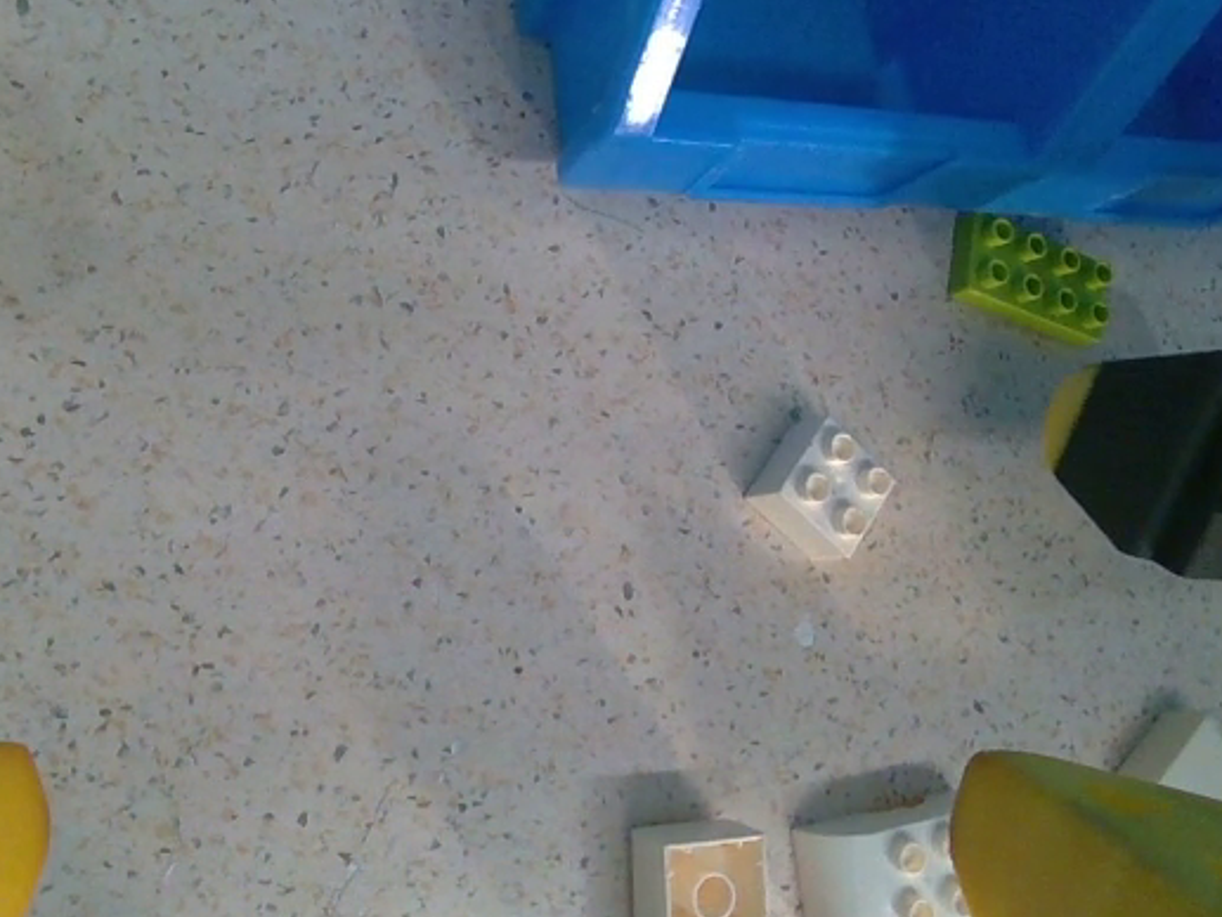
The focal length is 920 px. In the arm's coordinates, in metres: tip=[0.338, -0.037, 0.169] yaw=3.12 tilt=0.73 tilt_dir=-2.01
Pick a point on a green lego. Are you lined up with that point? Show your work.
Green lego: at (1031, 277)
Where the gripper would land if it went straight down: (293, 695)
Error right in the image ≈ 0.253 m
Error up in the image ≈ 0.141 m
Image right, in the arm's axes = (cos(yaw), sin(yaw)) = (cos(3.12), sin(3.12)) = (-1.000, 0.022)
Image up, in the arm's axes = (-sin(yaw), cos(yaw)) = (-0.022, -1.000)
Move = error right × image right + error up × image up = 0.253 × (-1.000, 0.022) + 0.141 × (-0.022, -1.000) = (-0.256, -0.135) m
Target = tip + move = (0.338, -0.037) + (-0.256, -0.135) = (0.082, -0.172) m
Distance to move = √((-0.256)² + (-0.135)²) = 0.289 m
Lined up (within 0.02 m)? 0.289 ≥ 0.02, so no
